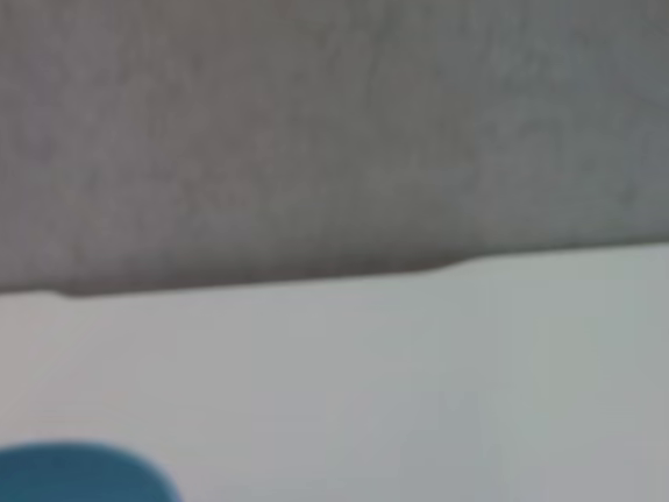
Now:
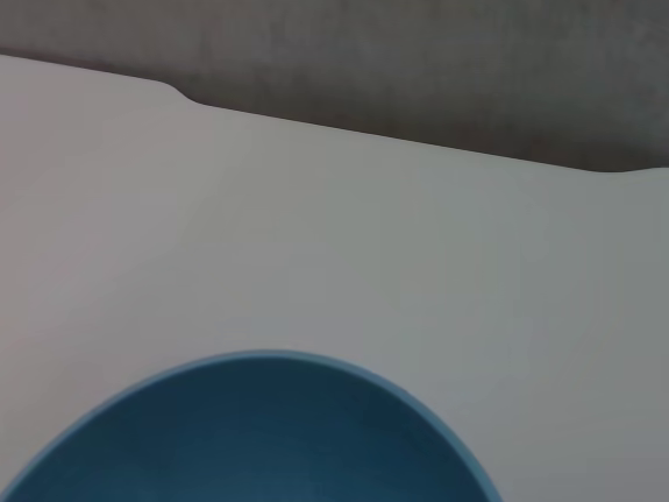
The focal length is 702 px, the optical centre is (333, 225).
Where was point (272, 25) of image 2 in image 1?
[133, 219]
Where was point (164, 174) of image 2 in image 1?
[36, 355]
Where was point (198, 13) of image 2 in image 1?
[67, 224]
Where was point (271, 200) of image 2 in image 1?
[136, 352]
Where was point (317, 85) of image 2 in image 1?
[180, 263]
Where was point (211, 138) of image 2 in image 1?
[83, 321]
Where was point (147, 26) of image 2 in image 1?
[23, 247]
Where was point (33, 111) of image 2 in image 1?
out of view
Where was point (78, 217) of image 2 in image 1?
out of view
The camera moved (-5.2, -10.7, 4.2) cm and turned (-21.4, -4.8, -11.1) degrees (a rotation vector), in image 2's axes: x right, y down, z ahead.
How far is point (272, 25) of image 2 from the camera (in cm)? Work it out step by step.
Match in image 1: (133, 219)
Lens distortion: small
Corrected for the turn = (133, 219) rotated by (21.4, 4.8, 11.1) degrees = (213, -89)
Shift in y = -89 - 25 = -114 px
Pixels from centre = -89 - 225 = -314 px
Depth = (focal length * move down - pixels from centre * move ahead) / shift = (702 * (-10.7) - (-314) * 4.2) / (-114) = (-7511.4 - (-1318.8)) / (-114) = -6192.6 / (-114) = 54.3 cm
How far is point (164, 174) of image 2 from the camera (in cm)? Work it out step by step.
Match in image 1: (36, 355)
Lens distortion: small
Corrected for the turn = (36, 355) rotated by (21.4, 4.8, 11.1) degrees = (106, 38)
Shift in y = 38 - 174 = -136 px
Pixels from centre = 38 - 225 = -187 px
Depth = (focal length * move down - pixels from centre * move ahead) / shift = (702 * (-10.7) - (-187) * 4.2) / (-136) = (-7511.4 - (-785.4)) / (-136) = -6726 / (-136) = 49.5 cm
